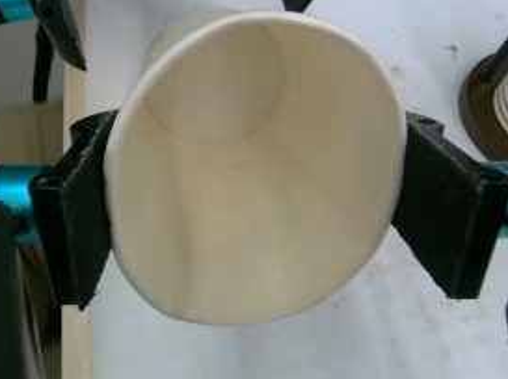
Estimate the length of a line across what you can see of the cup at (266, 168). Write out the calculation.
Physical size: about 6.7 cm
Edges: (105, 168), (402, 168)
Size in pixels = 402 - 105 = 297 px
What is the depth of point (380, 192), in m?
0.097
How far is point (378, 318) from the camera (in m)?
0.197
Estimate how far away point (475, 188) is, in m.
0.072
